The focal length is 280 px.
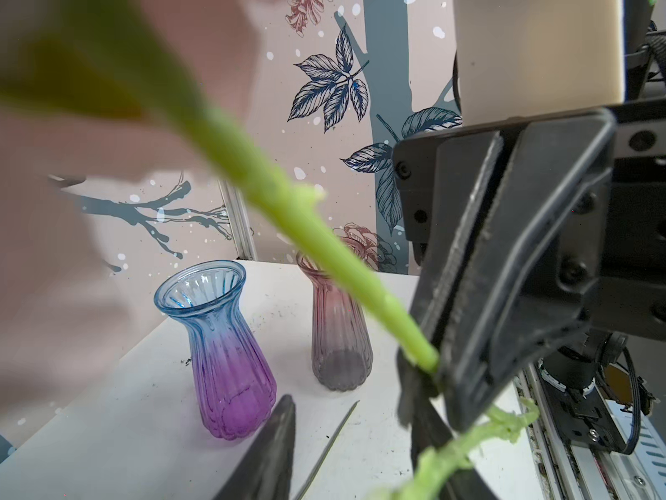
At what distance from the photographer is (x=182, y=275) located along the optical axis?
1.218ft

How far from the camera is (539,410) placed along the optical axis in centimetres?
38.6

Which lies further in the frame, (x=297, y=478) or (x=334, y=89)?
(x=334, y=89)

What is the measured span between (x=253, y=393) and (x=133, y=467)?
18.1cm

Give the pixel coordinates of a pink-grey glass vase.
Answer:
[338, 337]

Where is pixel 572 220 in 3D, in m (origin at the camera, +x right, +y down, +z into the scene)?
(0.074, -0.008, 0.081)

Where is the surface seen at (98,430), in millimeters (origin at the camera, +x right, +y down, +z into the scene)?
(-349, 253, 453)

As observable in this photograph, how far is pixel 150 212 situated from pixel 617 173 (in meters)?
0.743

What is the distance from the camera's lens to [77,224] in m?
0.522

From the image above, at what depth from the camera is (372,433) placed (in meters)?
0.397

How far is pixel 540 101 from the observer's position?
0.293ft

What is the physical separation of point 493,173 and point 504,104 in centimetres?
3.6

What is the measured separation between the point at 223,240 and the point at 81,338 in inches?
15.03

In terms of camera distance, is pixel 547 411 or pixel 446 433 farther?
pixel 547 411

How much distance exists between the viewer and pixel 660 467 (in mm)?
310

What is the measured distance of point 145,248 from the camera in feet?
2.083

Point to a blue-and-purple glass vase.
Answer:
(223, 346)

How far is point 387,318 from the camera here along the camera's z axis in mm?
46

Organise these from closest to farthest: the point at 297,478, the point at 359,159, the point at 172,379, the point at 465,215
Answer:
the point at 465,215
the point at 297,478
the point at 172,379
the point at 359,159
